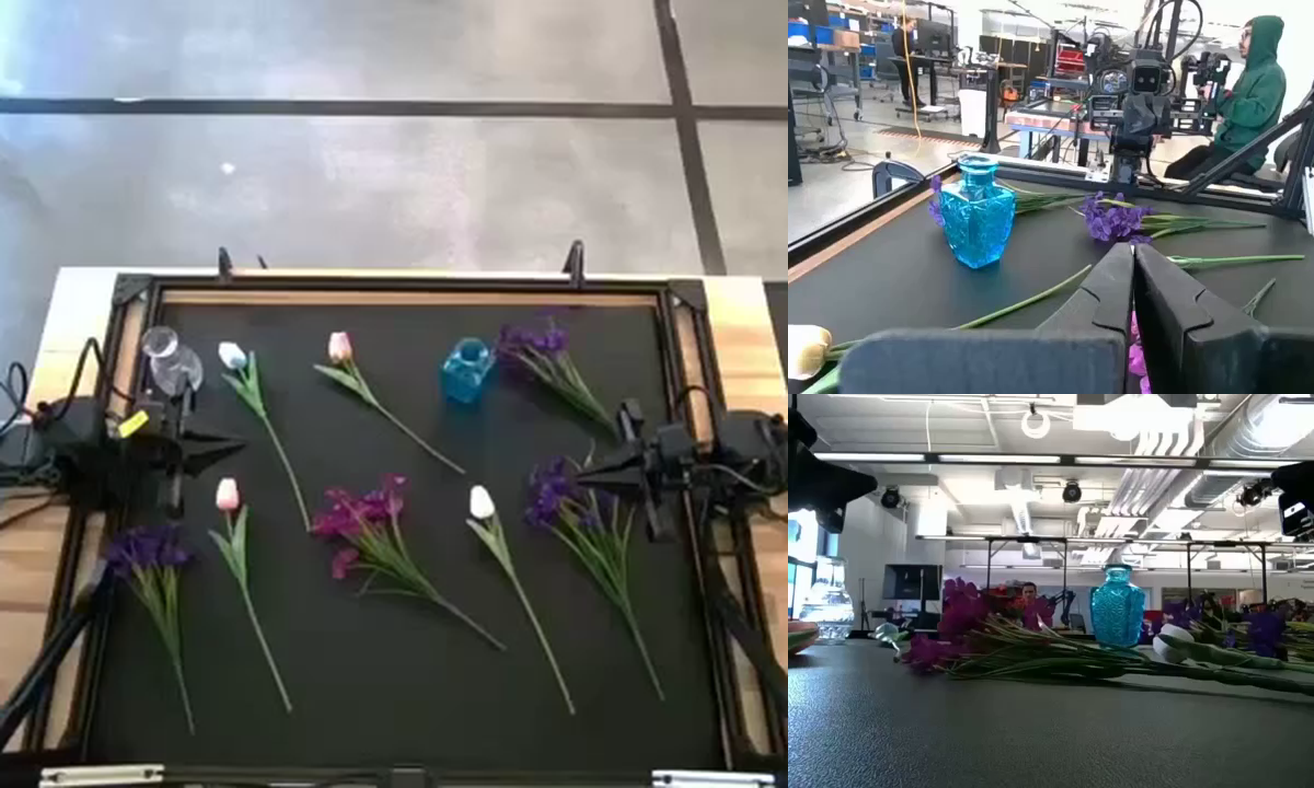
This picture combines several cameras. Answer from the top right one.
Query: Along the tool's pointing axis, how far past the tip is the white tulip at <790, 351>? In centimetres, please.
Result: Roughly 11.6 cm.
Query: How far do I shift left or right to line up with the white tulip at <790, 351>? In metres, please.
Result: Probably 0.249 m to the left.
